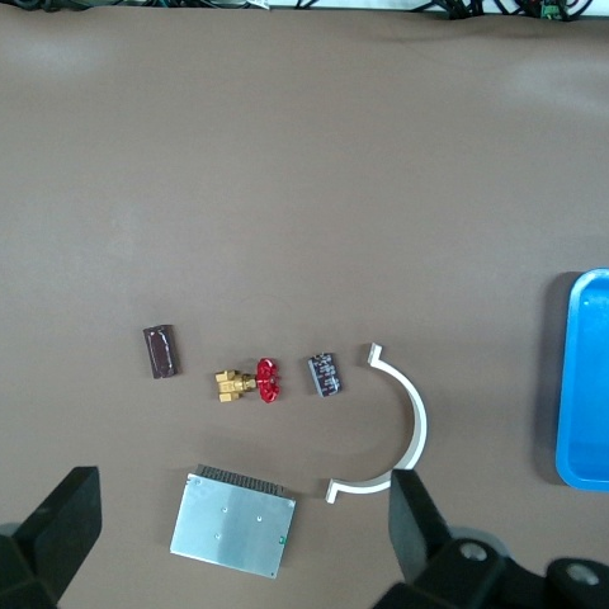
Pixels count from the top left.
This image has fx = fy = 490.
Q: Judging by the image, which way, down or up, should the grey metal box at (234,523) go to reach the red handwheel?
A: up
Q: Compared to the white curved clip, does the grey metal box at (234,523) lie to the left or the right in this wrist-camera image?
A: left
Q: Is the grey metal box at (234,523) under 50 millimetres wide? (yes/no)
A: No.
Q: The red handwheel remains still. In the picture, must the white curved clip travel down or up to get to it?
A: up
